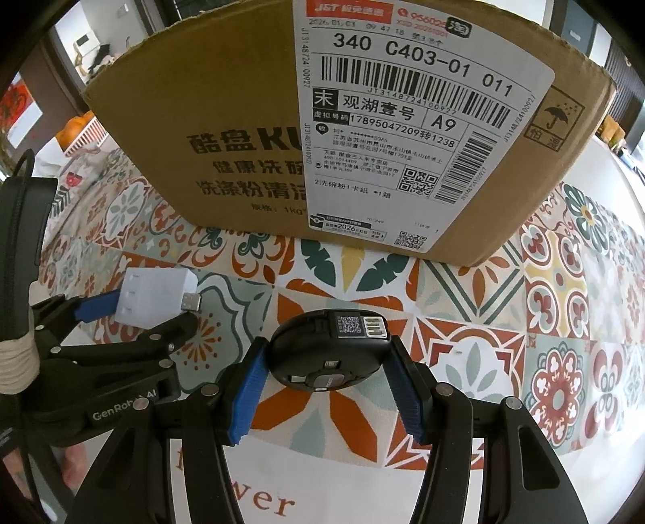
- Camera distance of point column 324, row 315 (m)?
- 0.103 m.
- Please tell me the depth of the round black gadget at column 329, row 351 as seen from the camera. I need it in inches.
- 3.9 in.
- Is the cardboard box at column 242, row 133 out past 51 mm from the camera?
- Yes.
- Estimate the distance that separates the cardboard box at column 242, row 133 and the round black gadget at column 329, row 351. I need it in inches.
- 3.9 in.
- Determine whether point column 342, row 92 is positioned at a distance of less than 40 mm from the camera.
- No.
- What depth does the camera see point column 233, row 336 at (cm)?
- 15.3 cm.
